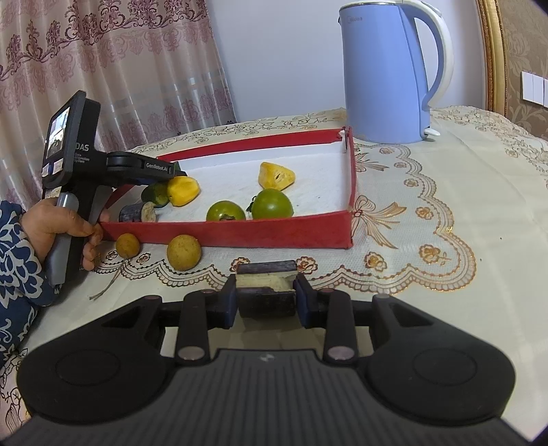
front-most of the tray at (x=274, y=233), the blue electric kettle at (x=387, y=72): The tray
farther from camera (the curtain at (x=103, y=69) vs the embroidered tablecloth at (x=445, y=206)): The curtain
depth of point (x=394, y=224): 20.6 cm
